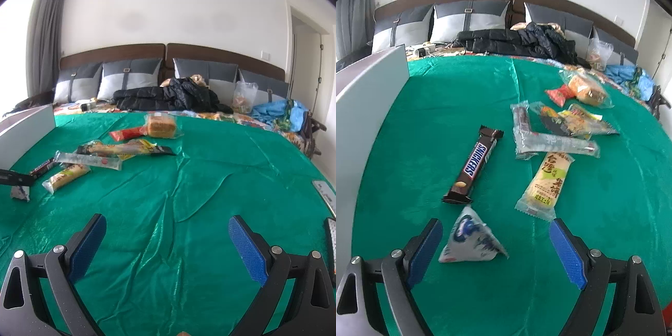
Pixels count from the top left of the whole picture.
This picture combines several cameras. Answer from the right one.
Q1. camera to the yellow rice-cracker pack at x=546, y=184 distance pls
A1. 6.4in

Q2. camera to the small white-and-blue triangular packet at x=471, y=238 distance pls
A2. 4.4in

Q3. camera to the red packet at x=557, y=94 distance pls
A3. 10.6in

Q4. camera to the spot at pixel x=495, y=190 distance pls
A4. 6.6in

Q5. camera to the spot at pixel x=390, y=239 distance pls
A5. 4.7in

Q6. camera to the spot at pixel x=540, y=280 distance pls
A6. 4.7in

